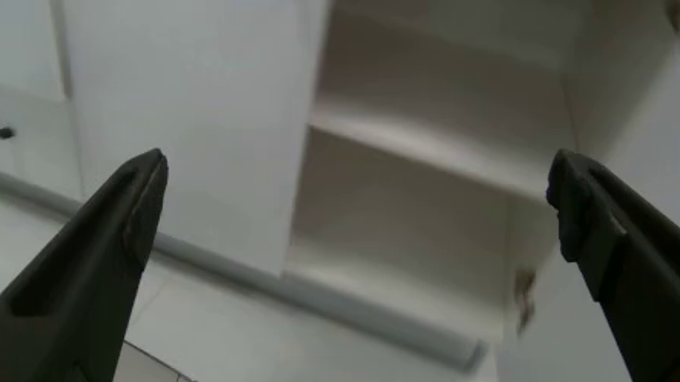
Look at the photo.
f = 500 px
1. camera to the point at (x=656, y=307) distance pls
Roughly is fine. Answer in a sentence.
The point at (x=656, y=307) lies at roughly 9 cm from the camera.
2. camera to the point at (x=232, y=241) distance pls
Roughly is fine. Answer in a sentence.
The point at (x=232, y=241) lies at roughly 83 cm from the camera.
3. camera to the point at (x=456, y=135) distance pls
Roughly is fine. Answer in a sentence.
The point at (x=456, y=135) lies at roughly 69 cm from the camera.
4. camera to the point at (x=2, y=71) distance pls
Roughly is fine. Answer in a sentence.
The point at (x=2, y=71) lies at roughly 75 cm from the camera.
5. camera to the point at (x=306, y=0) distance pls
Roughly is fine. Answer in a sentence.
The point at (x=306, y=0) lies at roughly 57 cm from the camera.
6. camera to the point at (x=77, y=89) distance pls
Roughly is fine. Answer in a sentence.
The point at (x=77, y=89) lies at roughly 75 cm from the camera.
